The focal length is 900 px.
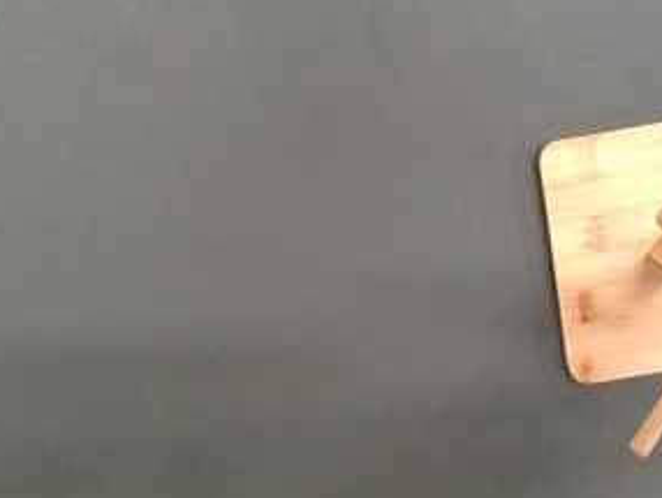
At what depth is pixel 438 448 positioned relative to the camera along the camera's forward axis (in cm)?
60.5

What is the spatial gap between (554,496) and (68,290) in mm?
359

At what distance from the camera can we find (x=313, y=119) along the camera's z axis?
0.573 metres

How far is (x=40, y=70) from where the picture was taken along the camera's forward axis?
1.910 ft

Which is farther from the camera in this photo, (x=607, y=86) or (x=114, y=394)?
(x=114, y=394)

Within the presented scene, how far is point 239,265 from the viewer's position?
594 mm

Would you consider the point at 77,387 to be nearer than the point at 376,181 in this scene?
No

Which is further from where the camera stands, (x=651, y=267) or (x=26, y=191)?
(x=26, y=191)

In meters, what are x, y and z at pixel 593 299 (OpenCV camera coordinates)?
(0.170, 0.033, 0.569)

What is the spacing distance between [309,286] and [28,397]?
211mm

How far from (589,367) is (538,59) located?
20.1cm

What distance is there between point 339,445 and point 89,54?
303 mm

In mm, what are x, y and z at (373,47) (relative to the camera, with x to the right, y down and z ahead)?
(27, -124, 561)

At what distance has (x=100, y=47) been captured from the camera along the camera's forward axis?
576 mm

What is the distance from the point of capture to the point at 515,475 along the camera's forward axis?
1.982ft

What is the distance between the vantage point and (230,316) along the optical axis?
0.601 metres

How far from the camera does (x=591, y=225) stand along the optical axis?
56.0 cm

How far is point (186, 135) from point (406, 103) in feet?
0.464

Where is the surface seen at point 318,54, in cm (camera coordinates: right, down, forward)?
(-0.7, -12.0, 56.5)

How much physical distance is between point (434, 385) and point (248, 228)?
162 millimetres

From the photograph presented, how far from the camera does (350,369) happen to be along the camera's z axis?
0.600 m
